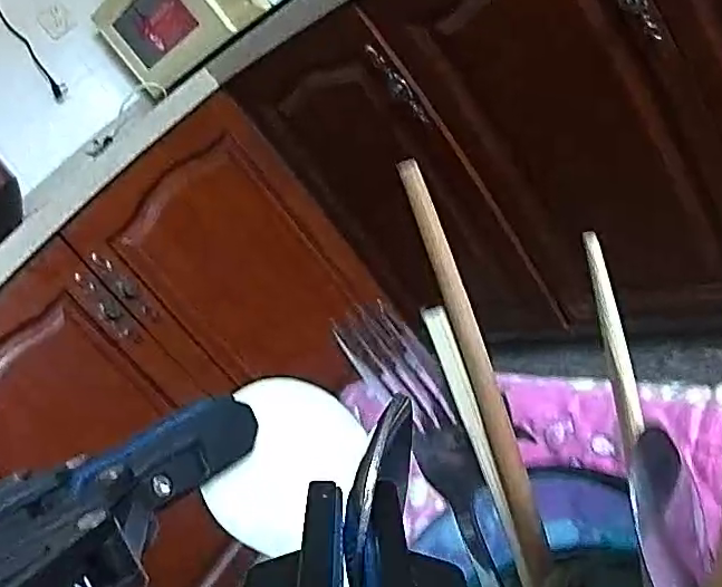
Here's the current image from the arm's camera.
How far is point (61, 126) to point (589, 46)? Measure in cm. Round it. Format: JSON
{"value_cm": 129}

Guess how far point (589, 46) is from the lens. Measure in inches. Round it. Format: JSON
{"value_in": 32}

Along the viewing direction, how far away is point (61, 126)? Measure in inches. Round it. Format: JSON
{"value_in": 62}

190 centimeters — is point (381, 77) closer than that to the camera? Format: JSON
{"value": true}

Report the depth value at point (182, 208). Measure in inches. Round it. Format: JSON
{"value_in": 47}

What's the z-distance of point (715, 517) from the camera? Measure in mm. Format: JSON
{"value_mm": 246}

